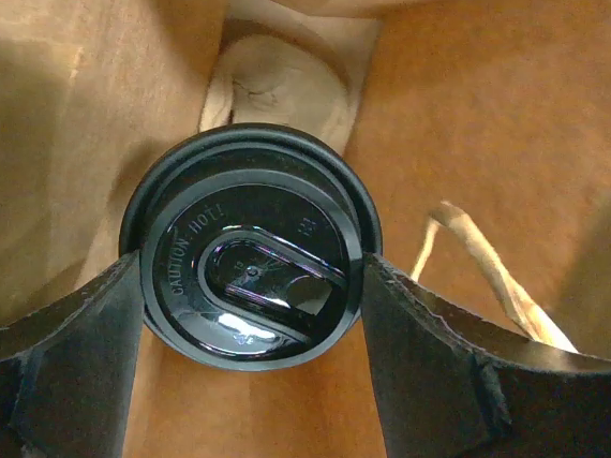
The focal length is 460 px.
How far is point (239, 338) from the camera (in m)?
0.151
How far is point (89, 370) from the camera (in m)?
0.091
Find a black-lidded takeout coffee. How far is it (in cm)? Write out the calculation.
Pixel: (251, 247)
Endpoints: (211, 128), (295, 365)
Size in the image = √((295 - 211)² + (365 - 128)²) = 251 px
Actual size ≈ 8.1 cm
Distance from the camera = focal length × actual size / size in the image = 460 × 8.1 / 251 = 14.8 cm
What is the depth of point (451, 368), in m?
0.075
